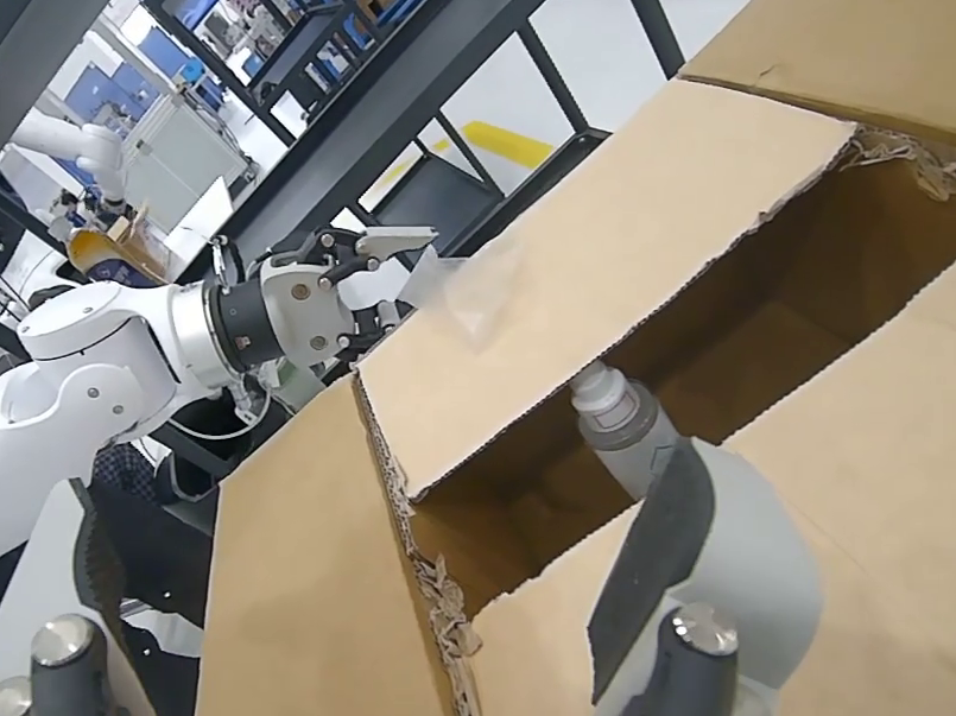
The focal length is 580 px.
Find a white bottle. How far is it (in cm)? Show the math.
Position in the image: (625, 424)
Edges: (593, 450), (655, 399)
Apparent span = √((655 − 593)² + (450 − 399)²) = 80 px
Actual span ≈ 3.7 cm
Depth = focal length × actual span / apparent span = 580 × 3.7 / 80 = 26.8 cm
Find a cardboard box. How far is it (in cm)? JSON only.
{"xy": [941, 363], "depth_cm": 14.5}
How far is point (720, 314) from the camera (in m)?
0.330
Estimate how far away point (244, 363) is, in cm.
40.3
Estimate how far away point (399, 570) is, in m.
0.232
